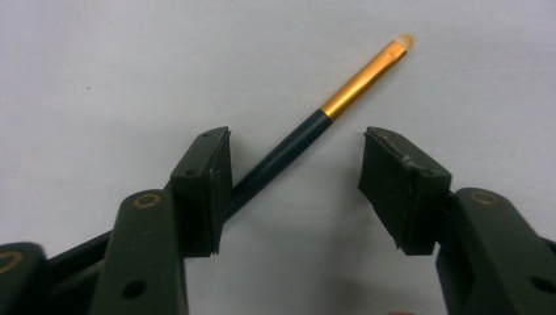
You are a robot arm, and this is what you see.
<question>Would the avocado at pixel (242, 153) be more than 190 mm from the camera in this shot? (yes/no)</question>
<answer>not in frame</answer>
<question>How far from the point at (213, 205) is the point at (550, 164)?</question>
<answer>120 mm</answer>
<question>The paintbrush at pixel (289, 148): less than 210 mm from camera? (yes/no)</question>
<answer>yes</answer>
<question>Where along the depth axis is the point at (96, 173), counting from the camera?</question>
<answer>105 mm</answer>
